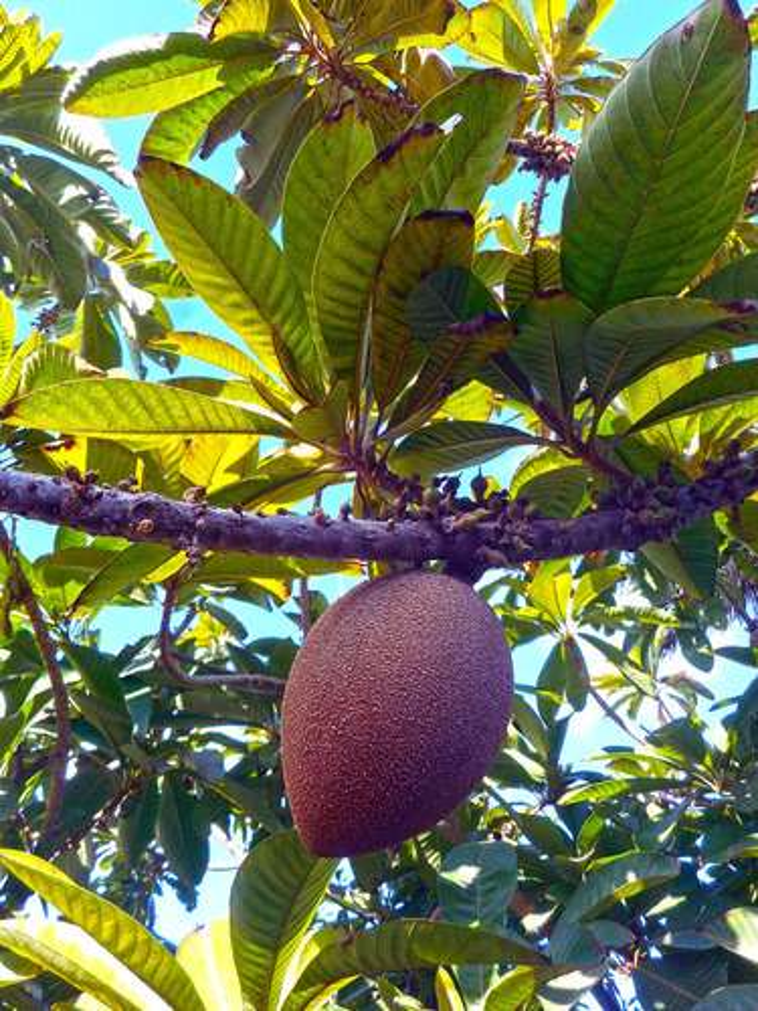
As far as I can tell, the green leaf @ (x=364, y=245) is 66.4 cm from the camera.
The distance between the camera and the spot at (x=150, y=403) comes out to 67.5 cm.
From the lens, the mamey fruit @ (x=393, y=710) is about 61.0 cm away.
